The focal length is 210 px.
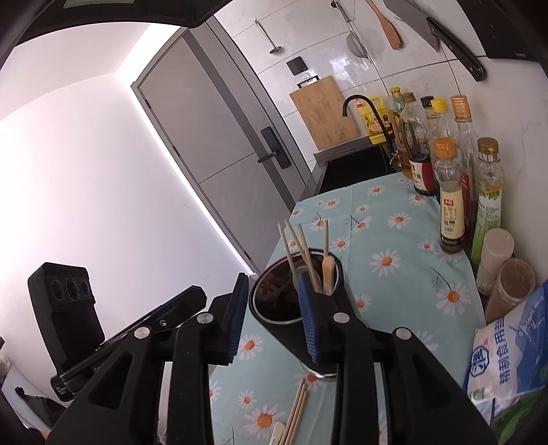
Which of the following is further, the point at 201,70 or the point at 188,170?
the point at 188,170

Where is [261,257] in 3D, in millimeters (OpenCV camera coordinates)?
(-93, 268, 1876)

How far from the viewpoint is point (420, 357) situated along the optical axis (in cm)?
5.2

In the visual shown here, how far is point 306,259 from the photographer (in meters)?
0.246

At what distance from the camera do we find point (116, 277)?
1.041m

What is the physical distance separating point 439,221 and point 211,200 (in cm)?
158.0

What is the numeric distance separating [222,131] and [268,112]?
349 mm

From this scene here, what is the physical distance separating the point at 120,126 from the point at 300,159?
136.3cm

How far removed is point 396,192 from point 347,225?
0.182 meters

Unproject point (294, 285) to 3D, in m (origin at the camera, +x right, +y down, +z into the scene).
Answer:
(0.029, 0.075, 0.263)

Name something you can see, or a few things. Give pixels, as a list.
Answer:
- black utensil cup [274, 320]
- salt bag [507, 353]

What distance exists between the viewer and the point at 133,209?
48.01 inches

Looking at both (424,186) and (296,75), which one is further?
(296,75)

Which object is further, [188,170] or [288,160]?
[188,170]

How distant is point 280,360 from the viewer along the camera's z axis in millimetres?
303

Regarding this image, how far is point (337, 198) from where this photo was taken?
66.7 cm

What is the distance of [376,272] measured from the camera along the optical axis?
0.353m

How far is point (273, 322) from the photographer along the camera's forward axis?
178 mm
